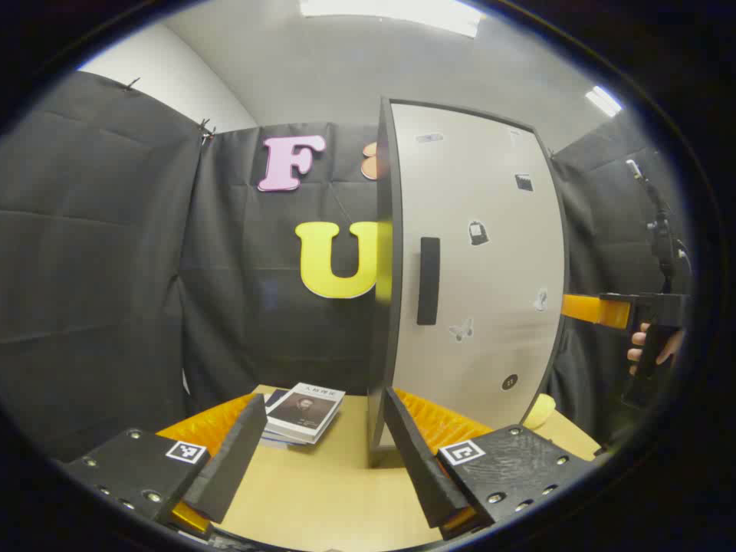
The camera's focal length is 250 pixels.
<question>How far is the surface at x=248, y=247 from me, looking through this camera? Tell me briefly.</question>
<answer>Around 34.4 in.</answer>
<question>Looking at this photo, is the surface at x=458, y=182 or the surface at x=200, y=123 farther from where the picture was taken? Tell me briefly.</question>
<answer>The surface at x=200, y=123, I'd say.</answer>
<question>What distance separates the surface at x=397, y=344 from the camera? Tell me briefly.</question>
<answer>Roughly 15.8 in from the viewpoint.</answer>
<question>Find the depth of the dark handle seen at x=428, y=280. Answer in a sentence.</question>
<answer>I'd estimate 15.1 in.</answer>
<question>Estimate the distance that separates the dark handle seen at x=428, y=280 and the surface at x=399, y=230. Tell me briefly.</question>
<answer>About 4.0 in apart.</answer>
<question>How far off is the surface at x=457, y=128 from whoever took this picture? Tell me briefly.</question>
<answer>About 15.8 in from the camera.</answer>
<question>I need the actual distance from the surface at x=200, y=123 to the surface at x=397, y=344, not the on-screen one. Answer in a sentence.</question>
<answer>I get 59.5 in.</answer>
